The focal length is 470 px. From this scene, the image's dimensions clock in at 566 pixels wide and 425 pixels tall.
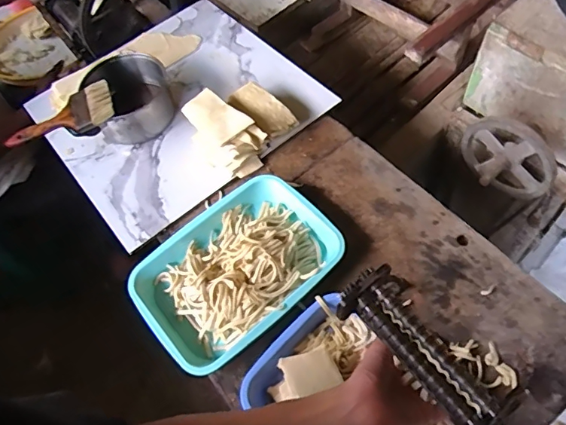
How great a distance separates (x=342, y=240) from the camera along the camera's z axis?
29.54 inches

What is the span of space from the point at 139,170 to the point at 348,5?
1001 mm

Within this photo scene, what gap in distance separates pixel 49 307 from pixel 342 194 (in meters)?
1.366

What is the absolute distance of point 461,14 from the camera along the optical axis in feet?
4.006

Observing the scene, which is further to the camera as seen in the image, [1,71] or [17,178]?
[1,71]

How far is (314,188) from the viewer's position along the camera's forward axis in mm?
842

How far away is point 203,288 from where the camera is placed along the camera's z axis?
0.717m

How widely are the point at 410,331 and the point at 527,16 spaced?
2.523 feet

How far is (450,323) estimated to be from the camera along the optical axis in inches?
27.37

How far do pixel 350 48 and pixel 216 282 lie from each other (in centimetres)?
109.0

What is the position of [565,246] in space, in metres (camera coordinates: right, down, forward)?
(0.937, 0.114, 1.570)

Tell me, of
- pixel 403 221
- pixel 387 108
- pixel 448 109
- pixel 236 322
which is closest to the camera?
pixel 236 322

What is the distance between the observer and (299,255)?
2.487 ft

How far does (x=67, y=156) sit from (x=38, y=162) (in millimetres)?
382

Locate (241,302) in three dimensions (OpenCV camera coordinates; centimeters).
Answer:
(-6.2, 13.4, 70.4)

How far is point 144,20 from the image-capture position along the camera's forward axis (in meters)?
1.136

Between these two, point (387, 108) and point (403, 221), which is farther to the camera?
point (387, 108)

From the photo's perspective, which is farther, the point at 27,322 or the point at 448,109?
the point at 27,322

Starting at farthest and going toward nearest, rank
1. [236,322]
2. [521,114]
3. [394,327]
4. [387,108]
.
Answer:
[387,108], [521,114], [236,322], [394,327]

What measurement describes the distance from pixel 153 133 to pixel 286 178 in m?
0.276

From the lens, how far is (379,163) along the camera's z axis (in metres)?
0.866

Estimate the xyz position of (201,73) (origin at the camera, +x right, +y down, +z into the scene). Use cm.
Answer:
(-17.9, -30.4, 103.7)

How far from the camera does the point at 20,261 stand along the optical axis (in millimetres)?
1513
